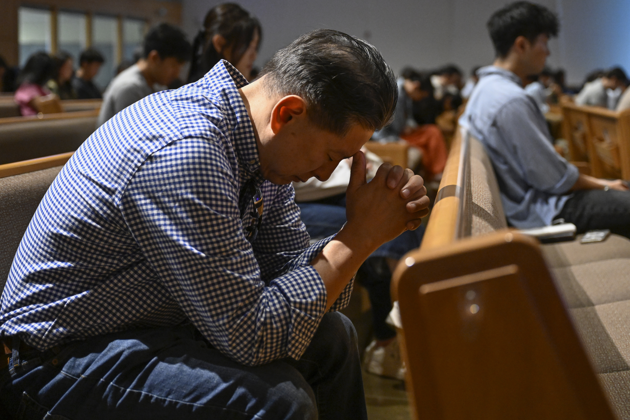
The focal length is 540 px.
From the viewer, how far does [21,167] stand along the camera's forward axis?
119cm

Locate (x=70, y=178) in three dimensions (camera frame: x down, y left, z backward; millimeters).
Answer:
(-51, 393, -864)

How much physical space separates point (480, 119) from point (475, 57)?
33.3 feet

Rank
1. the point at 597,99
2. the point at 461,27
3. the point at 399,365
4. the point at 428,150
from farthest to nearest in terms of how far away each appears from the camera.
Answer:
the point at 461,27 → the point at 597,99 → the point at 428,150 → the point at 399,365

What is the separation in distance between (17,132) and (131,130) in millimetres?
1344

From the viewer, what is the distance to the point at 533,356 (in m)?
0.53

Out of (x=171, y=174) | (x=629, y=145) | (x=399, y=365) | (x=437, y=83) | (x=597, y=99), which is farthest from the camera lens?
(x=437, y=83)

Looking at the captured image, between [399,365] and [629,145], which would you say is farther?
[629,145]

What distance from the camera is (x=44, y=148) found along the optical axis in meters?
2.05

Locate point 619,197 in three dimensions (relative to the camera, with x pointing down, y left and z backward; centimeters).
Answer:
(-5, -115, -203)

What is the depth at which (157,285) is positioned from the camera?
0.86 m

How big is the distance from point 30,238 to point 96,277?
15 centimetres

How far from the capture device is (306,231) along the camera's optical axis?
1176 millimetres

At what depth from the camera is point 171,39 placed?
2.77 m

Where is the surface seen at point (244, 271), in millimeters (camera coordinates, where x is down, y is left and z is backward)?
(88, 101, -765)

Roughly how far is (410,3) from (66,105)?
911 centimetres

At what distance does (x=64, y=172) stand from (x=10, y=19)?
872 cm

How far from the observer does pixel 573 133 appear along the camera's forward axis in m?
3.26

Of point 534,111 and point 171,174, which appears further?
point 534,111

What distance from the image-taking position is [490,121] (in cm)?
210

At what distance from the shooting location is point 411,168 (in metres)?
4.08

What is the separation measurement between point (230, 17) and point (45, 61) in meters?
2.86
